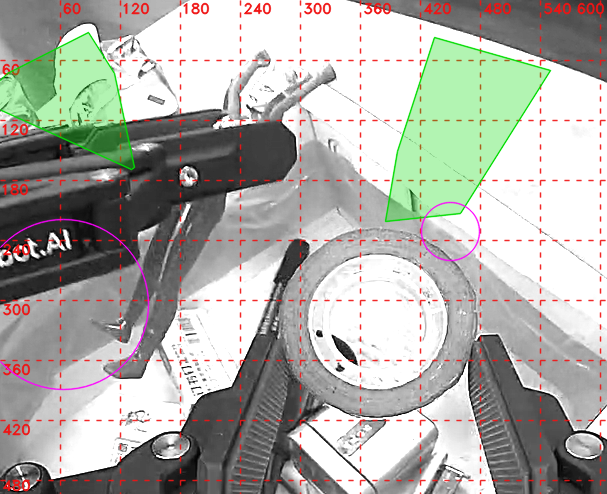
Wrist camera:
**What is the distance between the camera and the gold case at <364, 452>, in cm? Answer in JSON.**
{"value_cm": 20.6}

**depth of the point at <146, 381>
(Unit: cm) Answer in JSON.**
{"value_cm": 31.2}

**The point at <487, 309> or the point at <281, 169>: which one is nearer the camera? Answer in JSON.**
{"value": "point at <281, 169>"}

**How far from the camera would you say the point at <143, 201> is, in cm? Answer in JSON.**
{"value_cm": 10.8}

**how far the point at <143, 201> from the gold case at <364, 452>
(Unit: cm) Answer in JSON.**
{"value_cm": 14.9}

